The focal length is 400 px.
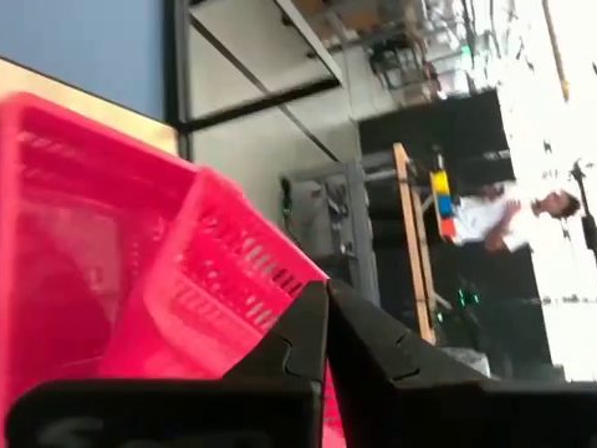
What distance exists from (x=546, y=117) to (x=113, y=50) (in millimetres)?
3328

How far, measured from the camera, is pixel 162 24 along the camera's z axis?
393 mm

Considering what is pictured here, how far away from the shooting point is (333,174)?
2.793 meters

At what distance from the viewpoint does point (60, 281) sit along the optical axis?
0.196 meters

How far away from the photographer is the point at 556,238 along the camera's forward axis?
285.6 centimetres

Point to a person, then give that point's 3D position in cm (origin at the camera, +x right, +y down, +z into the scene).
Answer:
(531,204), at (168.3, -13.9, 295.3)

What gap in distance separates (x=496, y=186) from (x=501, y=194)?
0.263ft

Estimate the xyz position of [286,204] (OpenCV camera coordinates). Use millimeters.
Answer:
(-82, -128, 2699)

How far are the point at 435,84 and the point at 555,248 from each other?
1.634 metres

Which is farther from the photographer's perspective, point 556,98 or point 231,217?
point 556,98

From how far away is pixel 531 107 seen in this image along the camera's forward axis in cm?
301.4

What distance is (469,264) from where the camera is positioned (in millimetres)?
3006

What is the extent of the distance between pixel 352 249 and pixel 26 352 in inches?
92.66

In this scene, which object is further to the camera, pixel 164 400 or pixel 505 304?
pixel 505 304

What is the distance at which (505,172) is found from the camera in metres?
3.143

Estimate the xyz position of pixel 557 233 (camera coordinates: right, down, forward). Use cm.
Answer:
(181.2, 6.6, 285.9)

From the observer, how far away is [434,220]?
3.112m

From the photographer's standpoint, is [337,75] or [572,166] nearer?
[337,75]
